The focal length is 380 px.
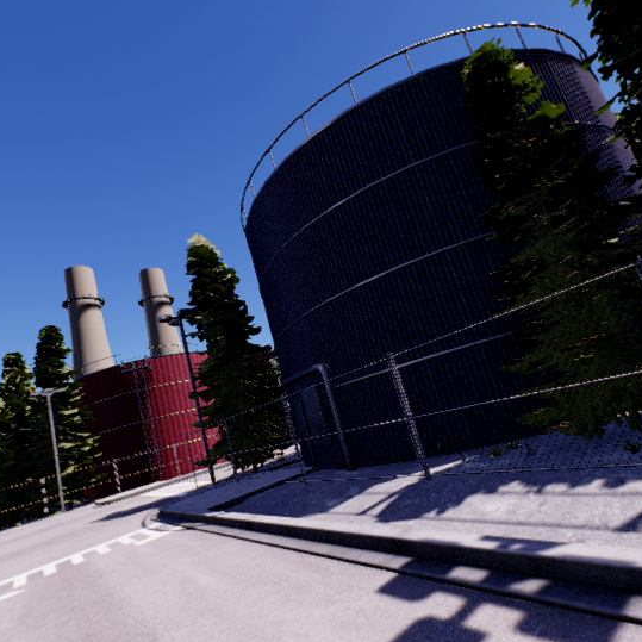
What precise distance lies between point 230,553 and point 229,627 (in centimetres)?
332

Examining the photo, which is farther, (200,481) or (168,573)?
(200,481)

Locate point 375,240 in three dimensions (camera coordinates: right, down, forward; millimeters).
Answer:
(1859, -2742, 13192)

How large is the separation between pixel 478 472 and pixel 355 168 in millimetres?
10539

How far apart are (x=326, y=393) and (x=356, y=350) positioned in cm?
194

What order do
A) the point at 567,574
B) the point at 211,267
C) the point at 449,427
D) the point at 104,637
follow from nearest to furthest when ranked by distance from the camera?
1. the point at 567,574
2. the point at 104,637
3. the point at 449,427
4. the point at 211,267

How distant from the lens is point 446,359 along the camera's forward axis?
11809mm

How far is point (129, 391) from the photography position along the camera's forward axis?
37.5 metres

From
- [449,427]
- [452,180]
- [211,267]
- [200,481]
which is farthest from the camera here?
[200,481]

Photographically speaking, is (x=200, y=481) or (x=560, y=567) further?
(x=200, y=481)

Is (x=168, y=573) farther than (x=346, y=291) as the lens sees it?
No

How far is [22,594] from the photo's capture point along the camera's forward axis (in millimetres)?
8835

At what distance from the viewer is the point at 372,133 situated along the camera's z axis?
13.7 m

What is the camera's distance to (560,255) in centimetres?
989

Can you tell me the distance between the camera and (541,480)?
6.84 meters

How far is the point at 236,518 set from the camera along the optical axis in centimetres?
964

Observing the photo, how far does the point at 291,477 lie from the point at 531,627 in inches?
478

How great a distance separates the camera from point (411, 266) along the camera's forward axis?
12.6m

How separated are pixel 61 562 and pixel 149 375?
91.5 ft

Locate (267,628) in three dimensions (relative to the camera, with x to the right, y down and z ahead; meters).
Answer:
(-0.65, 3.72, 4.42)

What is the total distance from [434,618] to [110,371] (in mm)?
41024

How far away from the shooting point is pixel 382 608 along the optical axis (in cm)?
422

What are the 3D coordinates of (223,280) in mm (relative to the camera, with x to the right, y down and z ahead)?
(-5901, -2417, 22998)
